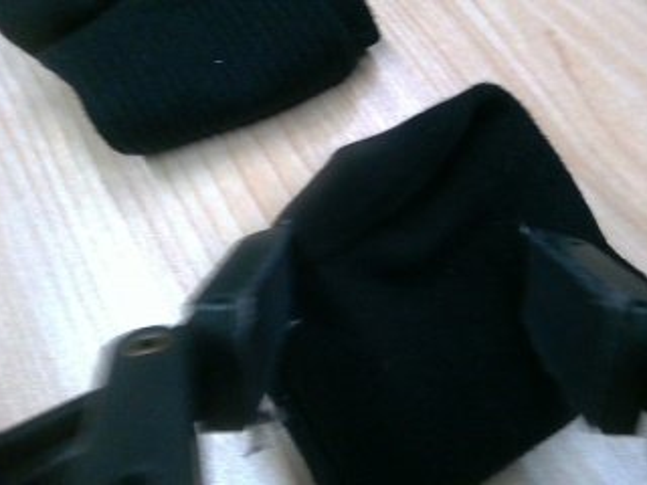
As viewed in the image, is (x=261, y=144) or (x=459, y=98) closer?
(x=459, y=98)

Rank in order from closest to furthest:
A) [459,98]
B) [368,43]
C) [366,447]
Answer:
[366,447] < [459,98] < [368,43]

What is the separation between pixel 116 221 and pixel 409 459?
0.104m

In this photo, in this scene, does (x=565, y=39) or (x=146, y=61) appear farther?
(x=565, y=39)

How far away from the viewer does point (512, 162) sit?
107mm

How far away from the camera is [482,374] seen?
0.090 metres

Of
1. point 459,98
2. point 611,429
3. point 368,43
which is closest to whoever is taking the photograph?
point 611,429

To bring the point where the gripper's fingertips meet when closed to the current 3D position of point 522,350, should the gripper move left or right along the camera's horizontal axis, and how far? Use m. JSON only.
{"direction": "right", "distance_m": 0.023}

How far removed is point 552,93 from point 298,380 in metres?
0.120

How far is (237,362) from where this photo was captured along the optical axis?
2.62 inches

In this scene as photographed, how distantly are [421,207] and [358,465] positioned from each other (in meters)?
0.058

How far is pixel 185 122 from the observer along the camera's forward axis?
128 millimetres

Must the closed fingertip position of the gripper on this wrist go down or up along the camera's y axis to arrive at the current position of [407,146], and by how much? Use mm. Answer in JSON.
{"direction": "up", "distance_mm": 30}

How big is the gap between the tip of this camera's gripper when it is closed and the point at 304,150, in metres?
0.050

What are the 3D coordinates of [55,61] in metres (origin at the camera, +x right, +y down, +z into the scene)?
(-0.073, -0.050, 0.127)

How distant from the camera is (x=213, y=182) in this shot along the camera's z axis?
0.136m

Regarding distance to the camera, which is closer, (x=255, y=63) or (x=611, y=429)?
(x=611, y=429)

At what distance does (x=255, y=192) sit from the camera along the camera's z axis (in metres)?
0.133

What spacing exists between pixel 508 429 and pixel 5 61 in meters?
0.196

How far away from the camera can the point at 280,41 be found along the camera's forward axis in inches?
4.90

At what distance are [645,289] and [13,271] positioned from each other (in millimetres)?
153

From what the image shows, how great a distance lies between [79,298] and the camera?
0.415ft

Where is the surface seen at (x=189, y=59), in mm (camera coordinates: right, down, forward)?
(-37, -51, 125)

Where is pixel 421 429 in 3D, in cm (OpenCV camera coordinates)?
(2.0, 3.8, 8.8)

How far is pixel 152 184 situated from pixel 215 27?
0.162 ft

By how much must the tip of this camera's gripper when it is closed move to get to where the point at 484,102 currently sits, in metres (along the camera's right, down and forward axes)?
(0.025, -0.045, 0.005)

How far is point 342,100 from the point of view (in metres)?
0.143
